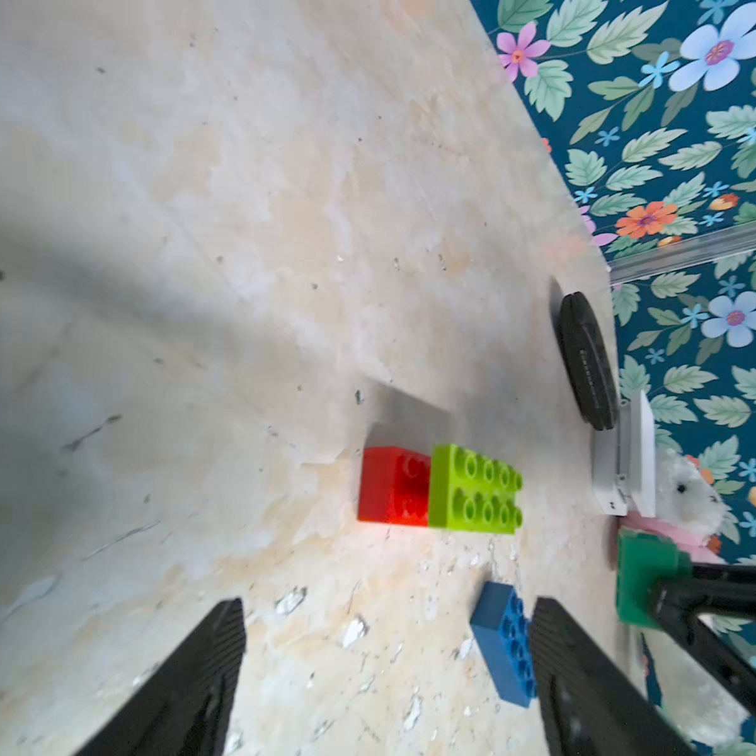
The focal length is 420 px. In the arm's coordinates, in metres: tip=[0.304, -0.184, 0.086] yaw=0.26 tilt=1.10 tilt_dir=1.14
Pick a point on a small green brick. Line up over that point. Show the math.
Small green brick: at (475, 484)
Where the gripper would land: (221, 586)
Offset right in the image ≈ 0.084 m
Offset up in the image ≈ 0.032 m
Image right, in the arm's axes = (cos(yaw), sin(yaw)) = (cos(0.26), sin(0.26)) = (0.966, 0.257)
Image up, in the arm's axes = (-sin(yaw), cos(yaw)) = (-0.257, 0.966)
Move = offset right * image right + offset up * image up = 0.084 * (0.966, 0.257) + 0.032 * (-0.257, 0.966) = (0.073, 0.053) m
New position = tip + move = (0.304, -0.184) + (0.073, 0.053) = (0.377, -0.131) m
Length of the move = sqrt(0.073^2 + 0.053^2) = 0.090 m
Already lined up (within 0.02 m)? 0.090 >= 0.02, so no
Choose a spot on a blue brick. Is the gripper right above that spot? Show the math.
Blue brick: at (501, 625)
Where the gripper would land: (221, 586)
Offset right in the image ≈ 0.168 m
Offset up in the image ≈ -0.037 m
Image right, in the arm's axes = (cos(yaw), sin(yaw)) = (cos(0.26), sin(0.26)) = (0.966, 0.257)
Image up, in the arm's axes = (-sin(yaw), cos(yaw)) = (-0.257, 0.966)
Move = offset right * image right + offset up * image up = 0.168 * (0.966, 0.257) + (-0.037) * (-0.257, 0.966) = (0.172, 0.007) m
New position = tip + move = (0.304, -0.184) + (0.172, 0.007) = (0.476, -0.177) m
Length of the move = sqrt(0.172^2 + 0.007^2) = 0.172 m
Lined up (within 0.02 m)? 0.172 >= 0.02, so no
